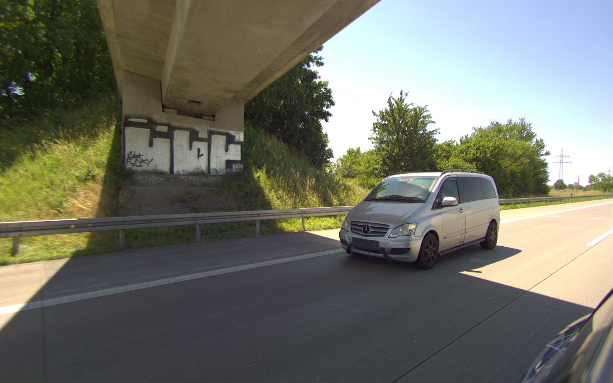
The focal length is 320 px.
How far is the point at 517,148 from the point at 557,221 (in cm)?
2676

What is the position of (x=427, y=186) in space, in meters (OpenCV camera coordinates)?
(3.62, -0.04, 9.17)

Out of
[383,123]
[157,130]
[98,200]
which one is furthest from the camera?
[383,123]

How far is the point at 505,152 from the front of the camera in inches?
1490

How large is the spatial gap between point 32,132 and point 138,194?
7521 mm

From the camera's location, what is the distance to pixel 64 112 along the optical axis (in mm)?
18193

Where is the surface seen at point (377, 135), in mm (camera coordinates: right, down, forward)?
(7944, -5323, 33688)

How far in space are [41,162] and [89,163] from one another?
245 cm

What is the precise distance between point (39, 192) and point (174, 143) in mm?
5666

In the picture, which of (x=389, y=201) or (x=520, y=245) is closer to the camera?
(x=389, y=201)

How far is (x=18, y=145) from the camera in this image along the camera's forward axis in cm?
1384

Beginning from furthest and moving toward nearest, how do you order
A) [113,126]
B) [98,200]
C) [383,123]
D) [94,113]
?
1. [383,123]
2. [94,113]
3. [113,126]
4. [98,200]

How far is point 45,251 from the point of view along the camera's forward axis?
6.82 m

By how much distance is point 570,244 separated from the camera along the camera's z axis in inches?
337

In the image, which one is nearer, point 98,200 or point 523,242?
point 523,242

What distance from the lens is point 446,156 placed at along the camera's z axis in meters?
33.0

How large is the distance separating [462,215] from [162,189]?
10916 millimetres

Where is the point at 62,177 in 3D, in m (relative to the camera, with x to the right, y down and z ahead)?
(-8.49, -0.35, 11.24)

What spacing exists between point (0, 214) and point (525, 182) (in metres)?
50.9

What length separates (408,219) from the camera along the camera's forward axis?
6.04 meters

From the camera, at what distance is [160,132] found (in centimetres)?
1460

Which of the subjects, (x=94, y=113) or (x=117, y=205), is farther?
(x=94, y=113)

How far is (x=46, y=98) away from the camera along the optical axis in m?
18.6
